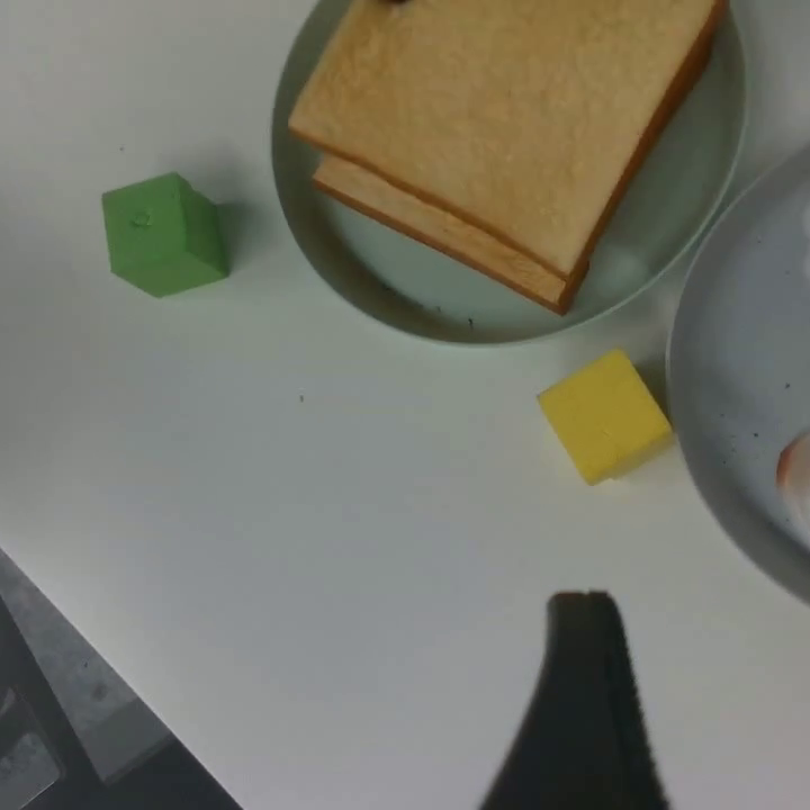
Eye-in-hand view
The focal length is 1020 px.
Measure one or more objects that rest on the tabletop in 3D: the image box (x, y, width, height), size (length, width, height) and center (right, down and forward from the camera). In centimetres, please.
- green cube: [102, 173, 126, 124]; [4.1, 4.0, 3.6]; [-9.6, -6.7, 43.3] cm

